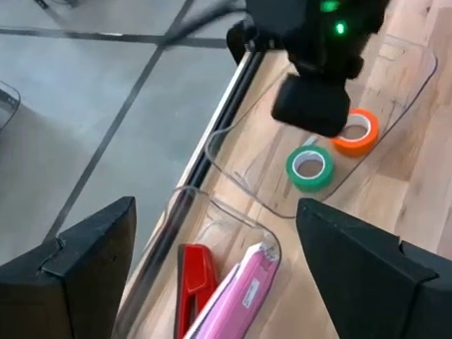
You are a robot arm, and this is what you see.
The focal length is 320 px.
gripper-closest of the pink stapler @ (241, 294) and the red stapler @ (196, 280): pink stapler
